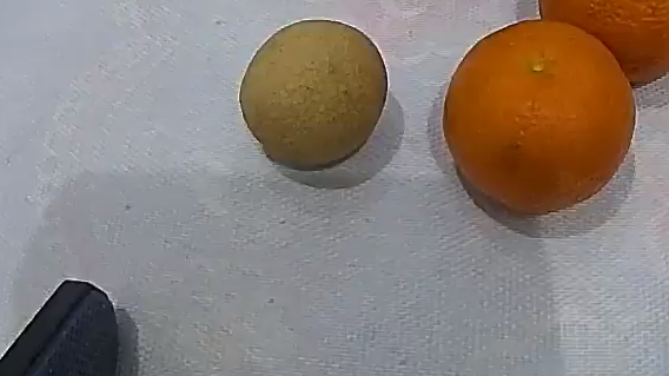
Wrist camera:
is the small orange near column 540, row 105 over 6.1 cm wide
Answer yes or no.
No.
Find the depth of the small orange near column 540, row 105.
10.8 cm.
